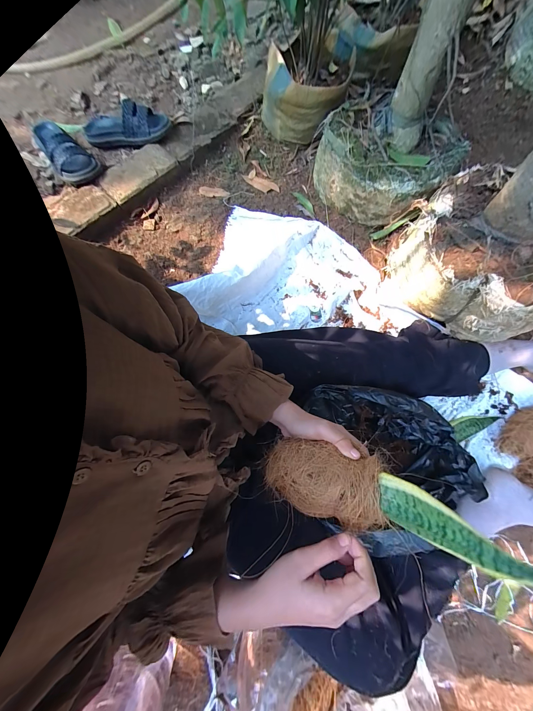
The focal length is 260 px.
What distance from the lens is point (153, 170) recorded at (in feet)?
2.328

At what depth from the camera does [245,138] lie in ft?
2.592

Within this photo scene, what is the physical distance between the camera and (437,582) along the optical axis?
467 mm

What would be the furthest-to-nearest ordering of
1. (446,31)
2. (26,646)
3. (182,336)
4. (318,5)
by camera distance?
(318,5) → (446,31) → (182,336) → (26,646)

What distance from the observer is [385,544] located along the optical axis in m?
0.440

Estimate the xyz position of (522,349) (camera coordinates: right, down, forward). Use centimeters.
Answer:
(56.6, -1.2, 57.6)

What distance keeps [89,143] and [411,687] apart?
1.454m

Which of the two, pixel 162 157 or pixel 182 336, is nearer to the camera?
pixel 182 336

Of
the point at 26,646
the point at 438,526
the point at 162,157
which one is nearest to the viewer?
the point at 26,646

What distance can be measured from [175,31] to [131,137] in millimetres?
599

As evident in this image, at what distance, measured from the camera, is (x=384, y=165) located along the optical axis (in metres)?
0.568

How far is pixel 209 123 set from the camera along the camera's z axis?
0.759 metres

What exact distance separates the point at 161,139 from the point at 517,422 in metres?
1.138

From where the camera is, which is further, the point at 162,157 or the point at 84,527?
the point at 162,157

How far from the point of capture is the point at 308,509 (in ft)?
1.088

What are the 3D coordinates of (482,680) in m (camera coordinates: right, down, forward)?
(0.419, 0.629, 0.506)

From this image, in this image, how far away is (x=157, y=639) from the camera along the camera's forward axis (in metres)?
0.284

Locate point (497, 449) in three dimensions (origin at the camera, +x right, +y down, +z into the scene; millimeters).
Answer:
(527, 214, 595)

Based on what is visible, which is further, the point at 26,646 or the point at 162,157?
the point at 162,157

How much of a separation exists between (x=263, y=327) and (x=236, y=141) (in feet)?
1.941

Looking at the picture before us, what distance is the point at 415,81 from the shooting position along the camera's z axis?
0.511 meters

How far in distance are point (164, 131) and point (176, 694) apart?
126.9 cm

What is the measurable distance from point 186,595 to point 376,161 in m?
0.831
